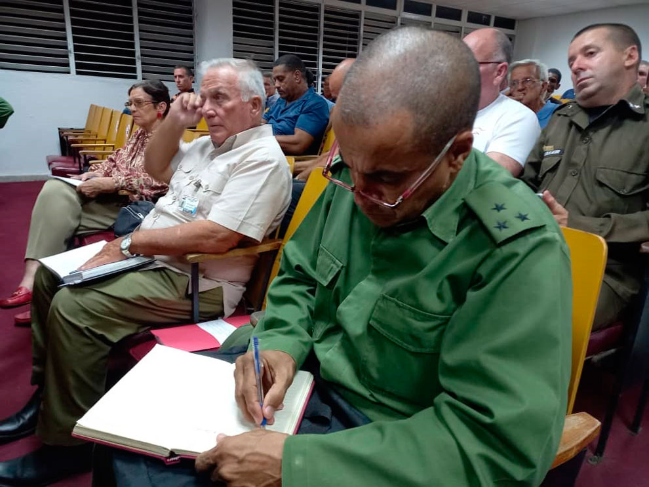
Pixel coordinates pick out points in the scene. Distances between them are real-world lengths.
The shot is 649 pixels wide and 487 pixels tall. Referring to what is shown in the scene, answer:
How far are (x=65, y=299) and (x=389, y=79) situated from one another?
1331mm

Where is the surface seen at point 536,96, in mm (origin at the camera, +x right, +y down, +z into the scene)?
(1649, -1147, 3396)

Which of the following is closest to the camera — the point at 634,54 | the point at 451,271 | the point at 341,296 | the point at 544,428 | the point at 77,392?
the point at 544,428

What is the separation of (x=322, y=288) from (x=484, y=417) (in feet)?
1.53

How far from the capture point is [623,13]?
8.16 meters

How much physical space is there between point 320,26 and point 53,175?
5497 millimetres

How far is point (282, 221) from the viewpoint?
1.81 m

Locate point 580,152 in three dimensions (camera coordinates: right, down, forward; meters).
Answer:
(1.05, -0.37, 1.80)

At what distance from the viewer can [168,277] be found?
1.63 metres

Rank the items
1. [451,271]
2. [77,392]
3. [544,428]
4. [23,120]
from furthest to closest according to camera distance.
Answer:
[23,120]
[77,392]
[451,271]
[544,428]

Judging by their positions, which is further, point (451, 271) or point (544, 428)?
point (451, 271)

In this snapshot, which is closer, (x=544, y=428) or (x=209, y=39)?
(x=544, y=428)

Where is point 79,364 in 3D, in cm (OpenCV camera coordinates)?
(-82, 40, 146)

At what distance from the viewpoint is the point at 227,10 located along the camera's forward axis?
6.67 meters

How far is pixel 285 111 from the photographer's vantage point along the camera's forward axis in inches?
153

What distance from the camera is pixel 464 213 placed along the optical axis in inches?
29.1

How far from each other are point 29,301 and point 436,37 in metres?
2.54

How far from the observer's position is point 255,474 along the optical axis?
0.67m

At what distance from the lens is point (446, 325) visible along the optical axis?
2.38ft

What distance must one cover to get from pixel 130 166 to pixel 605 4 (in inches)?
367

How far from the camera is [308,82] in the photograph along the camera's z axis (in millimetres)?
4355

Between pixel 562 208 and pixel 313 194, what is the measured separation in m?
0.86

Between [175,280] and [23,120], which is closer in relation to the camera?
[175,280]
